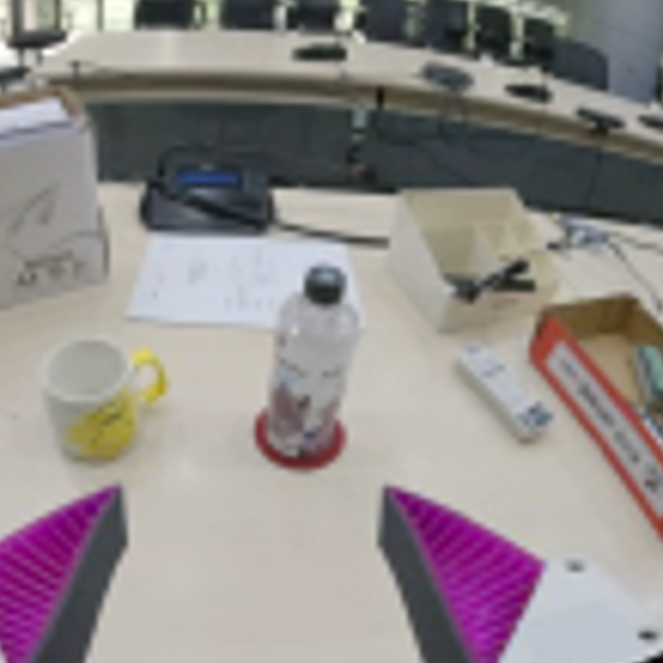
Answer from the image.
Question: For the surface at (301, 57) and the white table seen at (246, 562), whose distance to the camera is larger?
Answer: The surface at (301, 57), I'd say.

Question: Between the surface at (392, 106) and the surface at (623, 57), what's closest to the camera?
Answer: The surface at (392, 106), by the look of it.

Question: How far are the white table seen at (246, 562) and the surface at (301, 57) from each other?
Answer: ~189.7 centimetres

